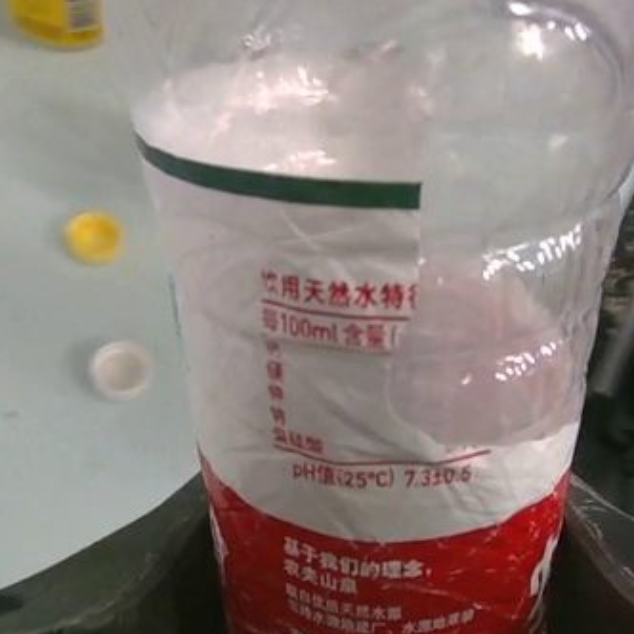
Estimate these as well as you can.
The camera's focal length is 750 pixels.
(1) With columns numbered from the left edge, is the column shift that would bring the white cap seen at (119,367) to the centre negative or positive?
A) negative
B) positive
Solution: B
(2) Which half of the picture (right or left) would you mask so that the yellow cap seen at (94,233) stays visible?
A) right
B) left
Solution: A
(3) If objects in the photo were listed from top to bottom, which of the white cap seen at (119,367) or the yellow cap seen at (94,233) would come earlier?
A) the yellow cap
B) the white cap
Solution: A
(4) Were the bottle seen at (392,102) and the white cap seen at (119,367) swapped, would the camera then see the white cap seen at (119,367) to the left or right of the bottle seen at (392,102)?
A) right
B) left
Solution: A
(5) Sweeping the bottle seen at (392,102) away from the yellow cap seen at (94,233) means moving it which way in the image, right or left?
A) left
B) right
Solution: B
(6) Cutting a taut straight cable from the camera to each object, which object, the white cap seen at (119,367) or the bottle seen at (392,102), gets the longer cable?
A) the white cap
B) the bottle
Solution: A
